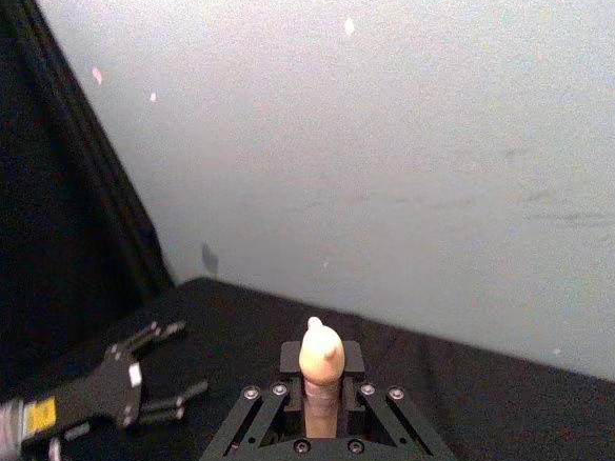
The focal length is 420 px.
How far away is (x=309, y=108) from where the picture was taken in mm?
474

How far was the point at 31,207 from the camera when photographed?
32.66 inches

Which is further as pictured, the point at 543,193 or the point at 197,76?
the point at 197,76

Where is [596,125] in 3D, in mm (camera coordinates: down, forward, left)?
(-76, 299, -209)

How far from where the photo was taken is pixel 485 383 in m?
0.411

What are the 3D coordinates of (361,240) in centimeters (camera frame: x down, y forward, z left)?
(1.2, 51.8, -6.7)

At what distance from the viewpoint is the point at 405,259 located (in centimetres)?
48.4

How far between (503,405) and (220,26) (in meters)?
0.520

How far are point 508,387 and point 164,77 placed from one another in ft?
2.028

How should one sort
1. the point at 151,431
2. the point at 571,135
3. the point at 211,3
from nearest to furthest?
1. the point at 571,135
2. the point at 151,431
3. the point at 211,3

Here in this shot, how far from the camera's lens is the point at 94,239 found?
0.915 m

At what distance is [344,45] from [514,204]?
21.9 cm

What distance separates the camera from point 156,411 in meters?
0.344

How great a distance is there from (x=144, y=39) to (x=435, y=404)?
63.7 cm

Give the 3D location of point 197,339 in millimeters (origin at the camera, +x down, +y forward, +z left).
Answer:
(173, 659, 175)

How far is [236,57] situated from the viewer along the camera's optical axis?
0.514 m

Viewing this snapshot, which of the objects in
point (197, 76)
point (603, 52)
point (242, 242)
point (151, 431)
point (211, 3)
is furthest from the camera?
point (242, 242)

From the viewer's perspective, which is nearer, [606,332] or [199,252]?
[606,332]

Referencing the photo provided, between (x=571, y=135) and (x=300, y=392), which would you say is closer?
(x=300, y=392)

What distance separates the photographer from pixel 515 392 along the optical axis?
392 mm

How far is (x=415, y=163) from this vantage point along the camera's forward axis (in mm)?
415

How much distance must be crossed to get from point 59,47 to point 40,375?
651 mm

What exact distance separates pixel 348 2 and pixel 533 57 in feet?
0.565
